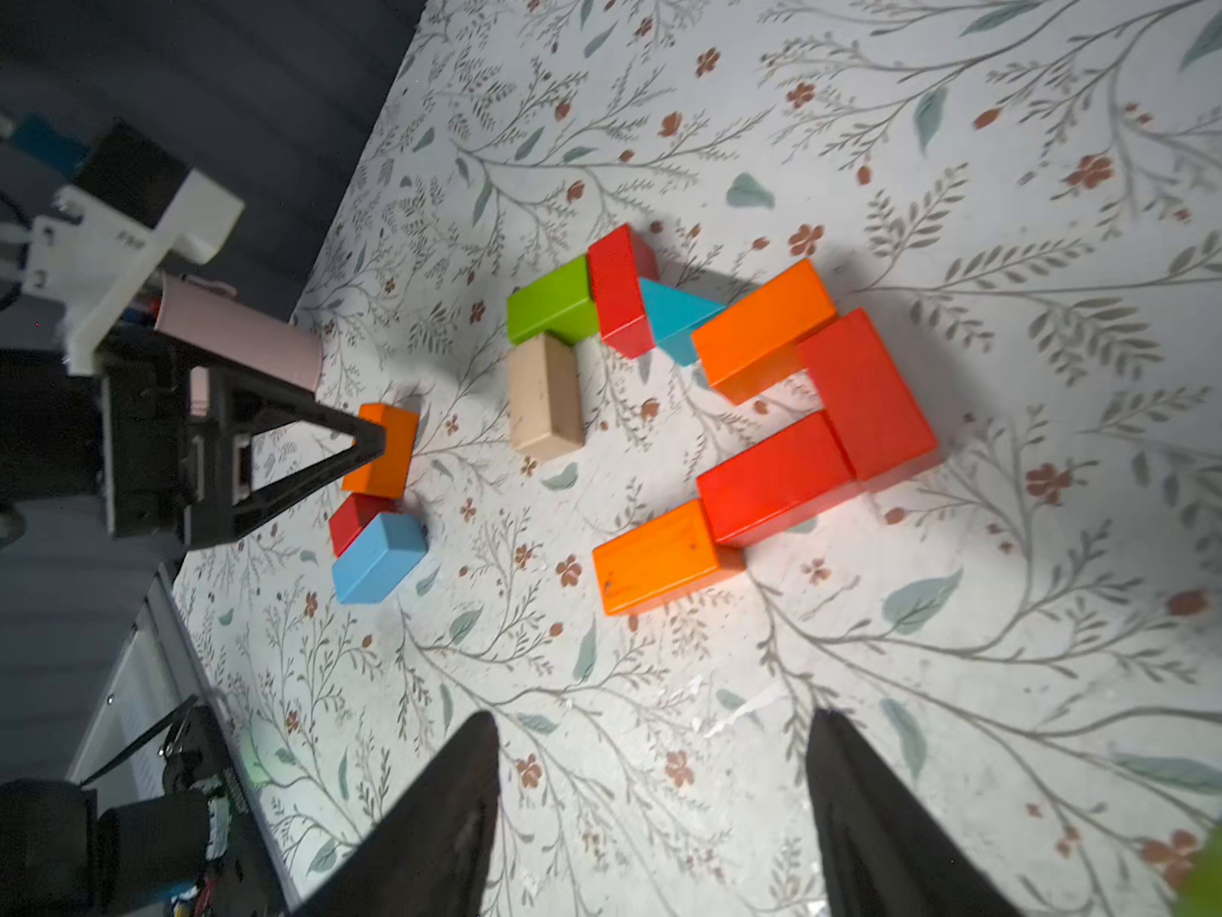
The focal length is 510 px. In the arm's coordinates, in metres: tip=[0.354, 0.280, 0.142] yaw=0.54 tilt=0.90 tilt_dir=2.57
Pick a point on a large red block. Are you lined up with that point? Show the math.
Large red block: pixel (787, 479)
Going straight down, the gripper lands at: (825, 684)
Error right in the image: about -0.002 m
Error up in the image: about 0.071 m
Image right, in the arm's axes = (cos(yaw), sin(yaw)) = (cos(0.54), sin(0.54)) = (0.858, 0.514)
Image up, in the arm's axes = (-sin(yaw), cos(yaw)) = (-0.514, 0.858)
Move = error right * image right + error up * image up = -0.002 * (0.858, 0.514) + 0.071 * (-0.514, 0.858) = (-0.038, 0.060) m
New position = tip + move = (0.354, 0.280) + (-0.038, 0.060) = (0.316, 0.340) m
Distance to move = sqrt((-0.038)^2 + 0.060^2) = 0.071 m
Lined up (within 0.02 m)? 0.071 >= 0.02, so no
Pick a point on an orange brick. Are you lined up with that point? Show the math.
Orange brick: pixel (660, 562)
Going straight down, the gripper lands at: (825, 684)
Error right in the image: about -0.058 m
Error up in the image: about 0.044 m
Image right, in the arm's axes = (cos(yaw), sin(yaw)) = (cos(0.54), sin(0.54)) = (0.858, 0.514)
Image up, in the arm's axes = (-sin(yaw), cos(yaw)) = (-0.514, 0.858)
Move = error right * image right + error up * image up = -0.058 * (0.858, 0.514) + 0.044 * (-0.514, 0.858) = (-0.072, 0.008) m
New position = tip + move = (0.354, 0.280) + (-0.072, 0.008) = (0.282, 0.288) m
Distance to move = sqrt((-0.072)^2 + 0.008^2) = 0.072 m
Lined up (within 0.02 m)? 0.072 >= 0.02, so no
